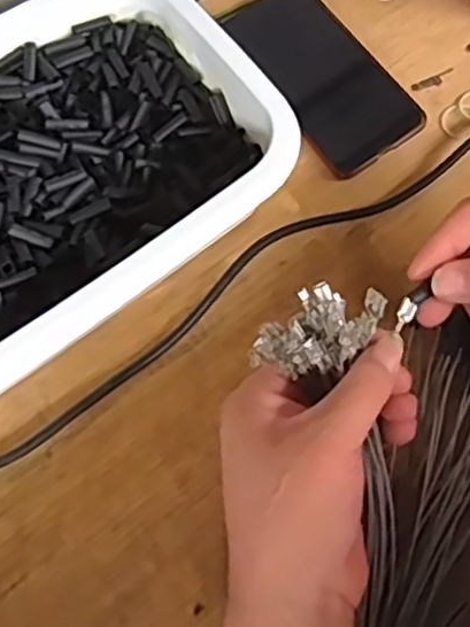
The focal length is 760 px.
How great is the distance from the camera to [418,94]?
51.2 cm

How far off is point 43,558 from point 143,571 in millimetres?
57

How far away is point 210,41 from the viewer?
46.0cm

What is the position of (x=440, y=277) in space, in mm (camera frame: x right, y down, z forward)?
(103, -18, 375)

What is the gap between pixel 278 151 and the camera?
0.44 m

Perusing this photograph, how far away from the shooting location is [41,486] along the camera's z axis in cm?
48.6

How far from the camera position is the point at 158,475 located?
0.47m

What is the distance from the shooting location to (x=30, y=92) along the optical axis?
50.2cm

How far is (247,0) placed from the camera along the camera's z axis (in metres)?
0.57

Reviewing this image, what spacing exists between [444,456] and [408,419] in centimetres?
4.7

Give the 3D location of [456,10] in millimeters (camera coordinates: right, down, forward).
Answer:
(168, -231, 533)

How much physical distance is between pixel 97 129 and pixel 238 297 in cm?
14.7

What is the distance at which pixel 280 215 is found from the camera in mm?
507

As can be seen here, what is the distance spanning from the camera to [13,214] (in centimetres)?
48.7

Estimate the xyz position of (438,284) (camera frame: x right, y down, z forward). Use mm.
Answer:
(102, -15, 375)
